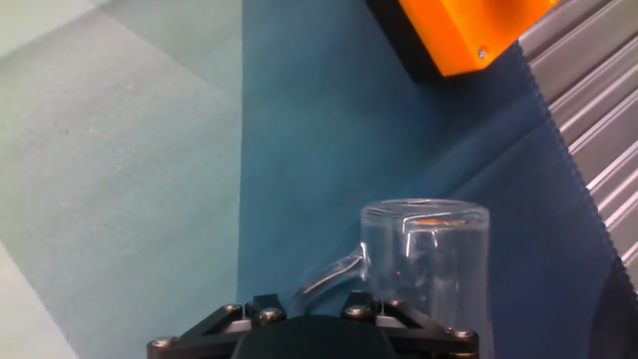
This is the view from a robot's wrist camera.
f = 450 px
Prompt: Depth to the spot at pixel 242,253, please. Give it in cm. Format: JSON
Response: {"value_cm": 26.7}

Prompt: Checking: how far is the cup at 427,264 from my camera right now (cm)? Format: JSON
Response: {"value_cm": 27.5}

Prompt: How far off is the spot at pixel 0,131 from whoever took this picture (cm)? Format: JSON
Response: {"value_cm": 21.9}

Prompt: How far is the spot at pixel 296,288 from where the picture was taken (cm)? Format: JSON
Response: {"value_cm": 28.1}

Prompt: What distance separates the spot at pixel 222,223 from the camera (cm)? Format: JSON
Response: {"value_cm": 26.2}

